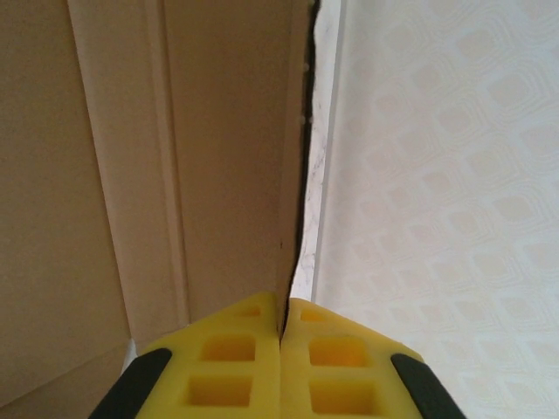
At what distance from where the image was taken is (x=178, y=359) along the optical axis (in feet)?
0.200

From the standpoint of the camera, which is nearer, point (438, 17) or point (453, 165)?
point (438, 17)

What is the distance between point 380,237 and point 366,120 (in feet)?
0.472

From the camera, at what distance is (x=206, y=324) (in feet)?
0.241

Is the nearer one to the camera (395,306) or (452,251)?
(452,251)

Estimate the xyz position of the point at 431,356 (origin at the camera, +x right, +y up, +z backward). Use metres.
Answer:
(0.193, -0.187, -0.426)

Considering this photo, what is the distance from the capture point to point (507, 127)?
287 millimetres

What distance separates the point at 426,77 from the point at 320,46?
4.12 inches

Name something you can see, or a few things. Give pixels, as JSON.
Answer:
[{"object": "paper box", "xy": [217, 157]}]

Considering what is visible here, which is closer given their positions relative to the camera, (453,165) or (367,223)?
(453,165)

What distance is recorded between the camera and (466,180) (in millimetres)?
325

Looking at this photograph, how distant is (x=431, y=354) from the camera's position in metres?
0.426

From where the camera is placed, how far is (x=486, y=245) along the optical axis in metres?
0.332

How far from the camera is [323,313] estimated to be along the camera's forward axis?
0.080m

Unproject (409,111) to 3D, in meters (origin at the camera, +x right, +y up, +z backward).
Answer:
(0.133, 0.098, -0.345)

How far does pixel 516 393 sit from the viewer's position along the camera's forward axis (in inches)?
14.17

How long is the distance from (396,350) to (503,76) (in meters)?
0.300
